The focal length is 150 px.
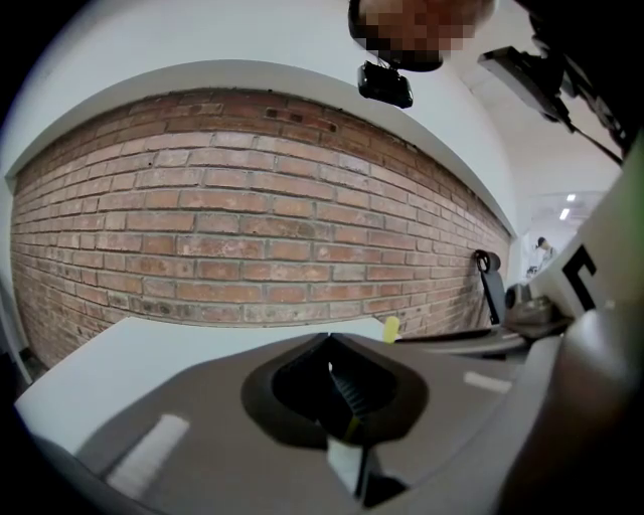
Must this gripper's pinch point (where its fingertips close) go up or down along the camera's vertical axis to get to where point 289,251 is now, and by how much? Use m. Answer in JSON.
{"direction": "up", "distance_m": 0.068}

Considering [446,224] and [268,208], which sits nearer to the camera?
[268,208]

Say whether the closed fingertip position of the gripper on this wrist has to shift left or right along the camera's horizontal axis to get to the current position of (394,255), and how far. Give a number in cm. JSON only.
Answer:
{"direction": "right", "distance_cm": 23.8}

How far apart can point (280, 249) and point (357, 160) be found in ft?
1.204

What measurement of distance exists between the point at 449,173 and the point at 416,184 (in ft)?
1.126

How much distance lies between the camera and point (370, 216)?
1.506 ft

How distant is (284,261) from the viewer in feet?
1.252

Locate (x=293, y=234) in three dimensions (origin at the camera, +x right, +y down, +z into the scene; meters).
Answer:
(-0.082, -0.059, 0.384)

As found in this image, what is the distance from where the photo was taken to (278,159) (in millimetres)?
352

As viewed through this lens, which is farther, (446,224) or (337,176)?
(446,224)

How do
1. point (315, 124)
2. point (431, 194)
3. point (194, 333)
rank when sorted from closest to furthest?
point (194, 333), point (315, 124), point (431, 194)

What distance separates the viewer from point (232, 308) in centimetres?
34.5

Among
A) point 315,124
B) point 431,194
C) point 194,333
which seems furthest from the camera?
point 431,194

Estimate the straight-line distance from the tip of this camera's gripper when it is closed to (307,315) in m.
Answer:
0.329

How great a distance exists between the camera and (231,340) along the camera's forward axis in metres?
0.318

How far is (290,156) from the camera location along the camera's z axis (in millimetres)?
361

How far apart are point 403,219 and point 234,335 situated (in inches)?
25.23

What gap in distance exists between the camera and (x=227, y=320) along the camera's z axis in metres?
0.342

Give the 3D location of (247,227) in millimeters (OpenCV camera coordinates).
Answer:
(-191, -74, 344)

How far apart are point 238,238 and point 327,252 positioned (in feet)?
0.766

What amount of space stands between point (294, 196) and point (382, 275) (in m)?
0.371

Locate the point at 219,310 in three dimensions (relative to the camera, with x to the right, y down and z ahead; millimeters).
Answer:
(-270, 135, 333)

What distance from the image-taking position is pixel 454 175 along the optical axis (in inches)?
24.77

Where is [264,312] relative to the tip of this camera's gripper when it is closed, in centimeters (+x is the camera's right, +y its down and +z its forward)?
(-16.9, 9.1, 26.3)

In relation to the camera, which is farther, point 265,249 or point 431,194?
point 431,194

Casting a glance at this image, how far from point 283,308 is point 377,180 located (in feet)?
1.620

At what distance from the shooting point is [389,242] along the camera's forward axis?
1.615ft
